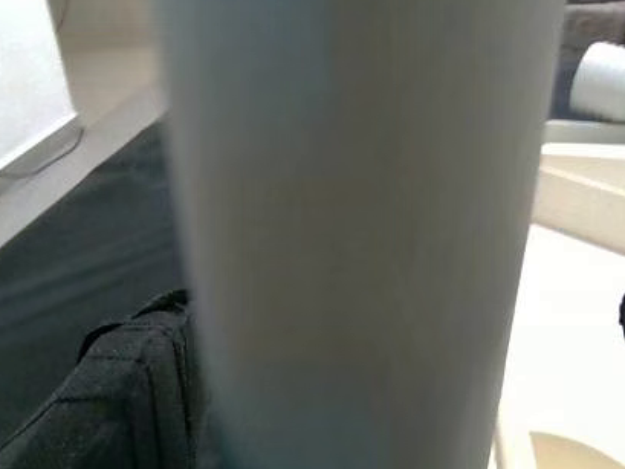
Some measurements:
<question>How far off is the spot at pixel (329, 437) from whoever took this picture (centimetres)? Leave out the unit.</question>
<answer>6.8</answer>
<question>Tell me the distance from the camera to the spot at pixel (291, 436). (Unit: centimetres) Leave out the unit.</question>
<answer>7.0</answer>
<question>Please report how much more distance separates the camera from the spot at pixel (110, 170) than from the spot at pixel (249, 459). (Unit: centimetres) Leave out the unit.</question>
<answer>32.8</answer>
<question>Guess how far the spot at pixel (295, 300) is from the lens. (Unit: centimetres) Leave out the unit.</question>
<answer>6.2</answer>
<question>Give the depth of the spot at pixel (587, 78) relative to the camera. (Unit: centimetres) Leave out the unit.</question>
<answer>35.7</answer>
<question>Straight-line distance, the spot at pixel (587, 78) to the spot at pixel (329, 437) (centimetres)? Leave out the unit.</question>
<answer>35.2</answer>
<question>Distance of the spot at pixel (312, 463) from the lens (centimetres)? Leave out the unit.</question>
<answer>7.1</answer>
